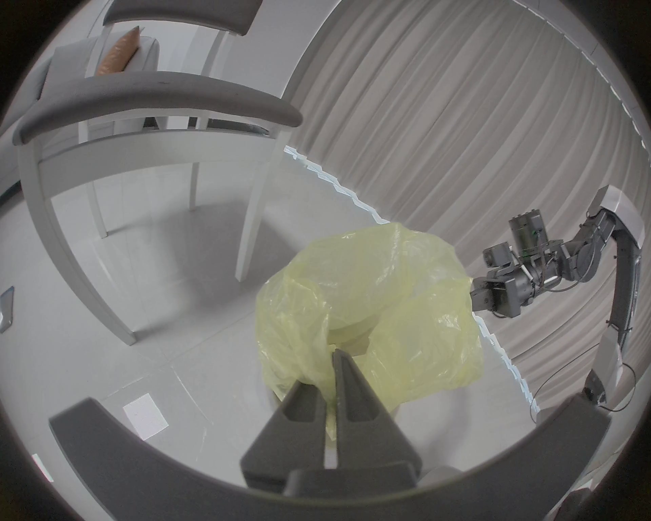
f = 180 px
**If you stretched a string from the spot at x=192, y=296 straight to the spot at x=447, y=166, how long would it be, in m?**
1.524 m.

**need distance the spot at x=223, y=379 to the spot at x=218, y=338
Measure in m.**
0.097 m.

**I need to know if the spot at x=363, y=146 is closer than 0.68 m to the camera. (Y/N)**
N.

